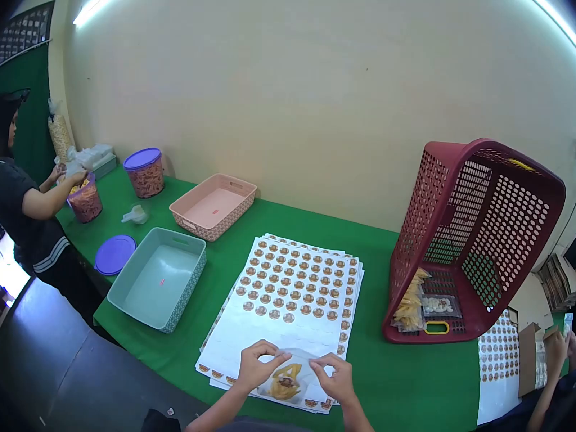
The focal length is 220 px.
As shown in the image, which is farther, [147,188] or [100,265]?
[147,188]

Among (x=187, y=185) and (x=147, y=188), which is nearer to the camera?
(x=147, y=188)

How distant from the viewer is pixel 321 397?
38.0 centimetres

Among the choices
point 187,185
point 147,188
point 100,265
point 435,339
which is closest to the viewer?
point 435,339

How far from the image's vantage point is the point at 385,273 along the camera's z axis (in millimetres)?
677

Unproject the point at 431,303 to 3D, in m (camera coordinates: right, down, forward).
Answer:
(0.452, 0.281, 0.551)

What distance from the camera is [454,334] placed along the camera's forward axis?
0.471m

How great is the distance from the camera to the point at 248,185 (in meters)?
0.928

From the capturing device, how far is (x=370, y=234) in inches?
30.27

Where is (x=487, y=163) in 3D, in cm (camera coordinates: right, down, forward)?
(64.4, -16.2, 47.9)

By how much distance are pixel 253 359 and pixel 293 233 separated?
1.756 feet

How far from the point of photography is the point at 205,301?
1.893 ft

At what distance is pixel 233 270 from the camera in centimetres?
66.8

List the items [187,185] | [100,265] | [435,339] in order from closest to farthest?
[435,339], [100,265], [187,185]

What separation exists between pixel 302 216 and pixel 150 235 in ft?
1.904

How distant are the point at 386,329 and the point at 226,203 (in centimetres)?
76.3

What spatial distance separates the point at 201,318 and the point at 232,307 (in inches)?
3.80

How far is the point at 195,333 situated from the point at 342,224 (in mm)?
624

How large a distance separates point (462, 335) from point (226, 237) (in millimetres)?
888

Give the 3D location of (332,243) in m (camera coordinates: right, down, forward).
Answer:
(0.159, 0.100, 0.779)

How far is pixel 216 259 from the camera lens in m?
0.693

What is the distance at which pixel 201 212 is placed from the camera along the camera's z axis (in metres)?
0.834
